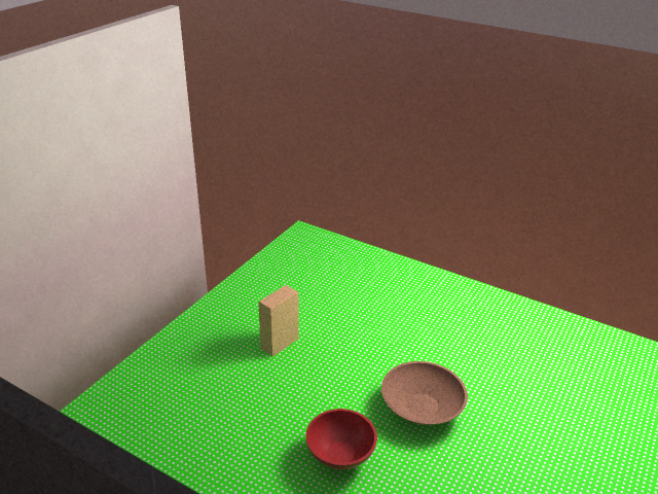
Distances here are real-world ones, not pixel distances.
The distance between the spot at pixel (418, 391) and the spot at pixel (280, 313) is 25.9 centimeters.
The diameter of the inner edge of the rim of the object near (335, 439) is 9.4 centimeters.
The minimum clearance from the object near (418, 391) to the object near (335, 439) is 4.4 centimeters.
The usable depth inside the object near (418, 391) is 3.2 centimeters.
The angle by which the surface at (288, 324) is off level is 90 deg.
